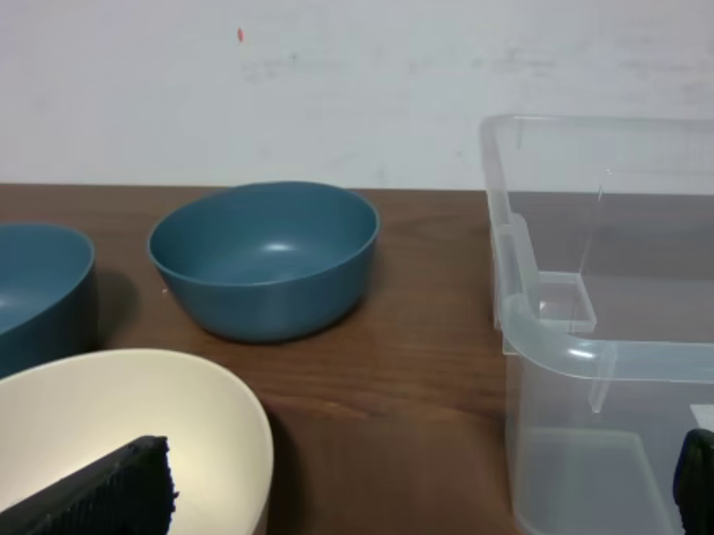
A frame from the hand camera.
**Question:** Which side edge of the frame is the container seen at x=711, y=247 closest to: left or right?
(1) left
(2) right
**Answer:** 2

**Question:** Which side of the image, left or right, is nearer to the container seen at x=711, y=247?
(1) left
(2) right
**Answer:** 2

